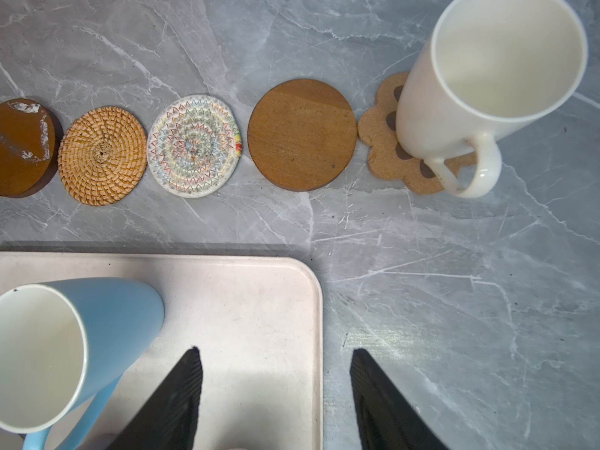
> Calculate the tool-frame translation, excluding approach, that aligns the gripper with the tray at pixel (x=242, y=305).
left: 35 mm; down: 96 mm
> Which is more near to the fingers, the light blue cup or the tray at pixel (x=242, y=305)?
tray
